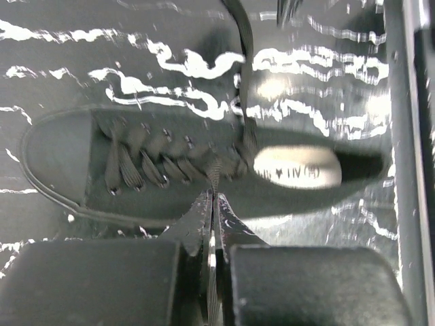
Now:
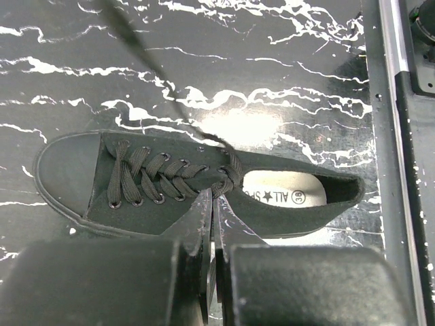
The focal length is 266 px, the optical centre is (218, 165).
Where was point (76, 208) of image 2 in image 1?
[72, 196]
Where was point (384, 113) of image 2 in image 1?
[400, 74]
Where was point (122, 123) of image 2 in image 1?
[114, 96]
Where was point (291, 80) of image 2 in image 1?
[300, 40]
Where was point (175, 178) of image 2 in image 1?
[180, 159]
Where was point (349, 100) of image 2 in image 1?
[364, 62]
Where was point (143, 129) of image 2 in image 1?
[138, 103]
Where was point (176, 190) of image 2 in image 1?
[181, 172]
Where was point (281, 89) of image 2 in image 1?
[290, 48]
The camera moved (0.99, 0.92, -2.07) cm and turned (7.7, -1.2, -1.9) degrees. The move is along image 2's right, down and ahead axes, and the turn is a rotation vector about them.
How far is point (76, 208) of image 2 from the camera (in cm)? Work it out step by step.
In image 1: (72, 196)
Lens distortion: small
Corrected for the turn = (72, 196) rotated by (-7.7, 1.2, 1.9) degrees = (74, 228)
Shift in y = 228 - 208 = 20 px
Pixels from centre = 228 - 165 = 63 px
Depth = (focal length × move down - pixels from centre × move ahead) / shift = (266 × 0.92 - 63 × (-2.07)) / 20 = (244.72 - (-130.41)) / 20 = 375.13 / 20 = 18.8 cm
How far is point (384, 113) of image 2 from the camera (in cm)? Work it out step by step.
In image 1: (400, 74)
Lens distortion: small
Corrected for the turn = (400, 74) rotated by (-7.7, 1.2, 1.9) degrees = (404, 117)
Shift in x = 404 - 384 = 20 px
Pixels from centre = 404 - 218 = 186 px
Depth = (focal length × move right - pixels from centre × move ahead) / shift = (266 × 0.99 - 186 × (-2.07)) / 20 = (263.34 - (-385.02)) / 20 = 648.36 / 20 = 32.4 cm
